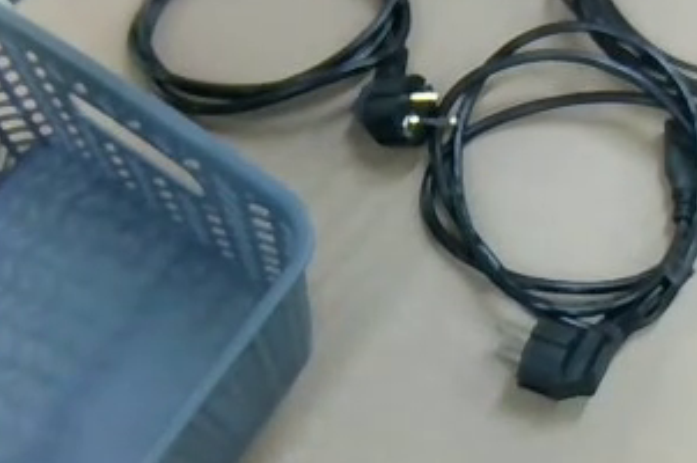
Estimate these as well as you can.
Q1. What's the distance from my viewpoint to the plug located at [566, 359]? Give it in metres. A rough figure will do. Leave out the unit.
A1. 0.37

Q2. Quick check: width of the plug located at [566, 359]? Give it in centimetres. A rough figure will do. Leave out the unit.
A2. 4

